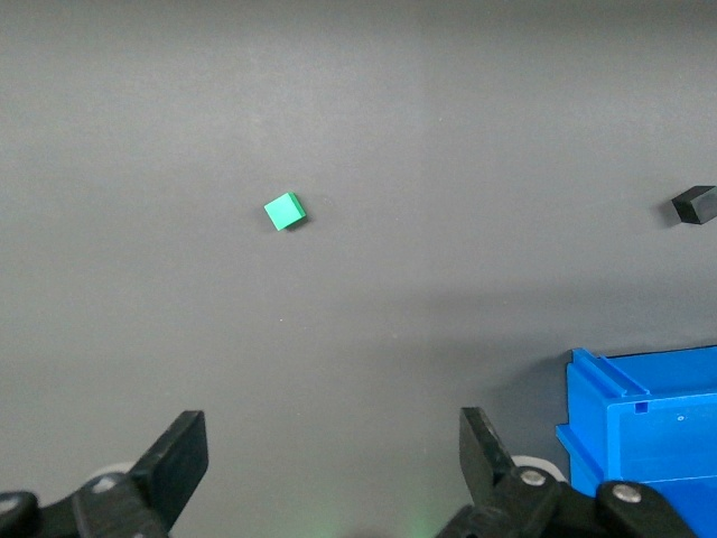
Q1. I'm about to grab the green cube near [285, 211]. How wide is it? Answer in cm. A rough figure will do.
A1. I'd estimate 4 cm.

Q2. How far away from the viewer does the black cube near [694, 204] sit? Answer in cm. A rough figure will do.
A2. It's 53 cm away.

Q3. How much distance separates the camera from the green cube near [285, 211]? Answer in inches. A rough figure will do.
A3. Roughly 22 in.

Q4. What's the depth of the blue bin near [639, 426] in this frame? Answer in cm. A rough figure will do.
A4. Approximately 62 cm.

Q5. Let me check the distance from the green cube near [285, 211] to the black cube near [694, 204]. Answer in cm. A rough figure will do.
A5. I get 51 cm.

